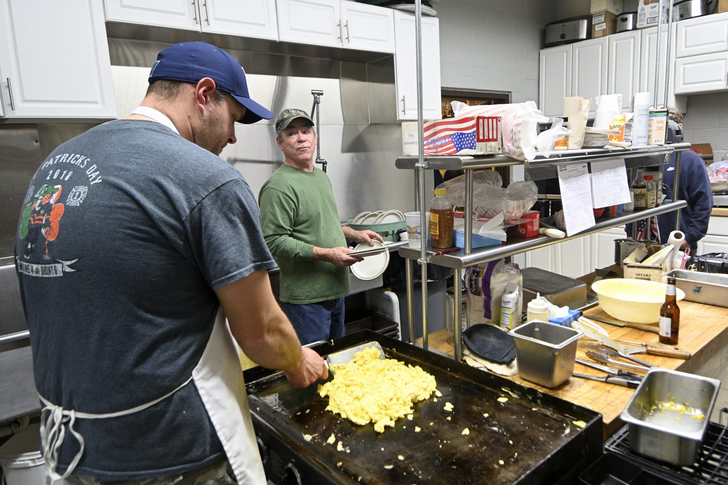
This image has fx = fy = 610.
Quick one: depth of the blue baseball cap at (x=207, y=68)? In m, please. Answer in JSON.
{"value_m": 1.39}
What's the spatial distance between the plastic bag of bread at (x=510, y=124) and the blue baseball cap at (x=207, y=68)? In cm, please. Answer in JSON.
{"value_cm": 89}
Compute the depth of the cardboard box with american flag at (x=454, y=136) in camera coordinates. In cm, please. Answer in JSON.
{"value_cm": 178}
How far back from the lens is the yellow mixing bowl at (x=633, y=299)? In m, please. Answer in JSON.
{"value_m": 2.15}
